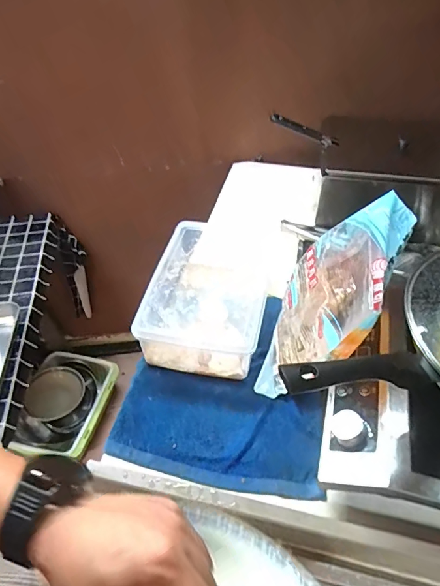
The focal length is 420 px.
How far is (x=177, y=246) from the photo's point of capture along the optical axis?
759 millimetres

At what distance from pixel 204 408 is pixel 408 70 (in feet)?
3.343

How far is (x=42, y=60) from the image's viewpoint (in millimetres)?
902

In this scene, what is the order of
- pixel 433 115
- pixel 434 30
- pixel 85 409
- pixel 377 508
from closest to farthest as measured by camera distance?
pixel 377 508
pixel 434 30
pixel 433 115
pixel 85 409

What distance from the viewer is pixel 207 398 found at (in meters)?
0.638

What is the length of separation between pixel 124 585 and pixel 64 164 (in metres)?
1.188

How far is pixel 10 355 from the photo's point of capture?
2.774 feet

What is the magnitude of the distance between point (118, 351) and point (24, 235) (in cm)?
68.8

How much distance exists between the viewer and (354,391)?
22.06 inches

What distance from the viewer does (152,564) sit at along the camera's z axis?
0.828 feet

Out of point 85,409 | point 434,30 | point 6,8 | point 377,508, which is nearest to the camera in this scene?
point 377,508

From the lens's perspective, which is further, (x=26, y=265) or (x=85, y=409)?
(x=85, y=409)

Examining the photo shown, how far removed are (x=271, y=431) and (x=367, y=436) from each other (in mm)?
146

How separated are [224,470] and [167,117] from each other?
1030 mm

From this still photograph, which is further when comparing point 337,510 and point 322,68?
point 322,68

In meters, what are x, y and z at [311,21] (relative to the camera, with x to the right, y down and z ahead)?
(0.222, -0.658, 1.009)

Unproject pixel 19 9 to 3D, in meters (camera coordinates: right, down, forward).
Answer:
(-0.348, -0.493, 0.725)

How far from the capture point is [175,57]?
1041 millimetres

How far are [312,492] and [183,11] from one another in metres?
1.016

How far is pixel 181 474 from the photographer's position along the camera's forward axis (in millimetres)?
565

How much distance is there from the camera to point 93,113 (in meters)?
1.164

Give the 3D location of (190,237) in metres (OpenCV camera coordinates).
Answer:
(-0.055, -0.104, 0.777)

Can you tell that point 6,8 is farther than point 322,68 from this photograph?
No
